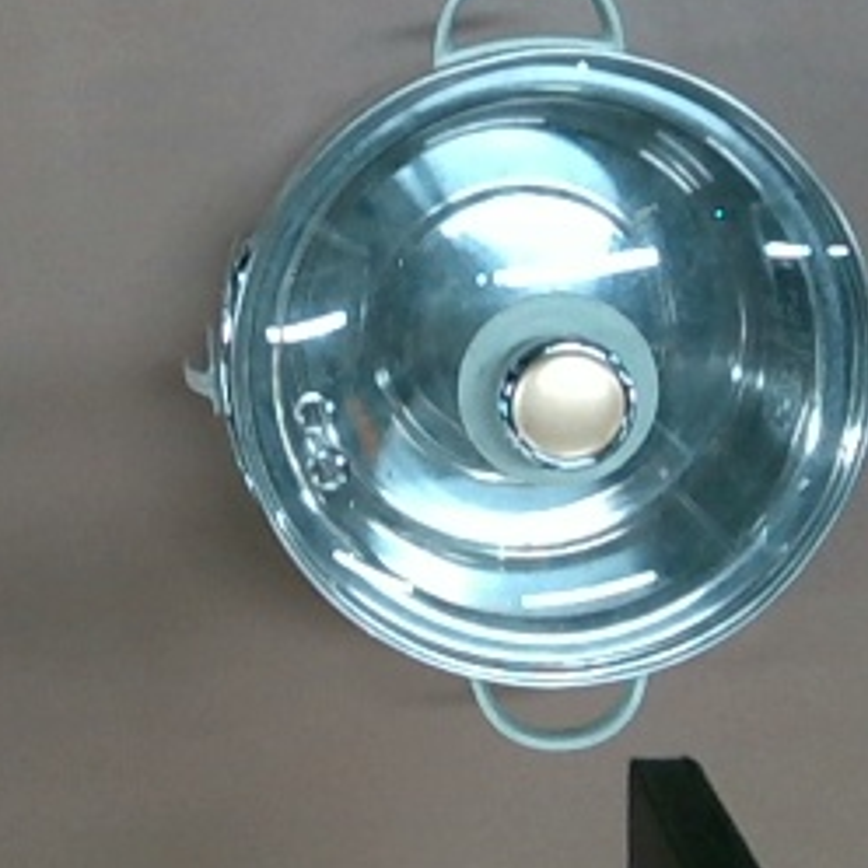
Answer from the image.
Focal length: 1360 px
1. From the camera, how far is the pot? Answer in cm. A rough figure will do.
45 centimeters
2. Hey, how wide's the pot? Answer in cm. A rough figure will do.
24 centimeters
